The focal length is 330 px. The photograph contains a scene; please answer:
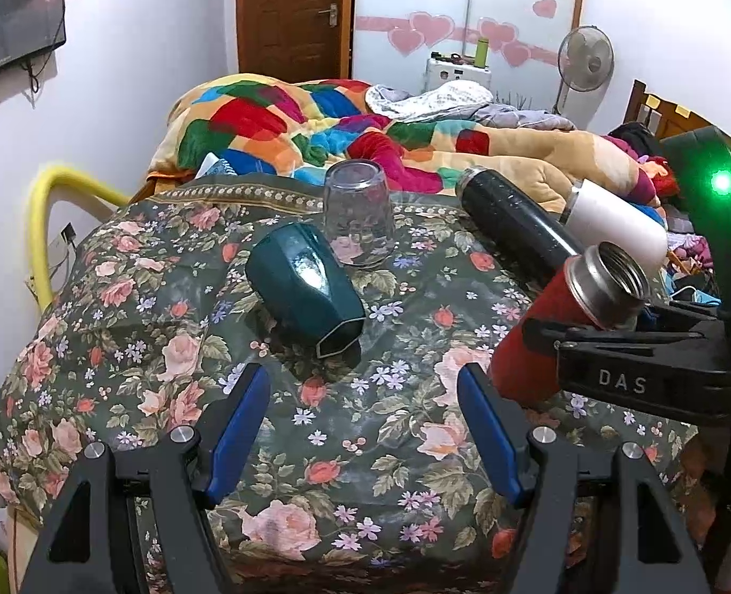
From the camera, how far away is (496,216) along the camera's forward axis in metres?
0.299

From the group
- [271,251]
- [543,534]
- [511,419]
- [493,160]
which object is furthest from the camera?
[493,160]

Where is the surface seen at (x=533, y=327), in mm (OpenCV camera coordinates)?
(91, 17, 162)

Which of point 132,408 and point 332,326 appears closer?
point 332,326

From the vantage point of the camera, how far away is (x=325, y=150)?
0.693 meters

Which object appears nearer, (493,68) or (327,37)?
(493,68)

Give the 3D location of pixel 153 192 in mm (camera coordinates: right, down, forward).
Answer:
(-495, -238, 625)

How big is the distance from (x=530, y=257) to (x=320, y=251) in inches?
7.33

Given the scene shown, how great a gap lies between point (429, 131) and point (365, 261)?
21.85 inches

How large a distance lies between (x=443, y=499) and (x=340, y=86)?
1.053 meters

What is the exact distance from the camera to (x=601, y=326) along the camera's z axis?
0.424 ft

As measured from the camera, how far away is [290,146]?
599 mm

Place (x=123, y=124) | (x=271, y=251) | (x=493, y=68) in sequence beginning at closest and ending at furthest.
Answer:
(x=271, y=251) < (x=123, y=124) < (x=493, y=68)

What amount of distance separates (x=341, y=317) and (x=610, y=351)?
0.154m

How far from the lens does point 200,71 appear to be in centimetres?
161.9

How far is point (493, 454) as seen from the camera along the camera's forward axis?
0.237ft

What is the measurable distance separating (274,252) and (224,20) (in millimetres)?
2763

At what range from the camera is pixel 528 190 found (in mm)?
584

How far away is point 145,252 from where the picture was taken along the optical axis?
1.337ft

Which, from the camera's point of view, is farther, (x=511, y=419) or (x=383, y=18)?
(x=383, y=18)

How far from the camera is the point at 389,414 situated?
21.1 cm

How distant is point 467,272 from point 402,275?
0.209 feet

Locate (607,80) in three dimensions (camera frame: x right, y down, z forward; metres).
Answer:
(1.390, -1.216, 1.172)
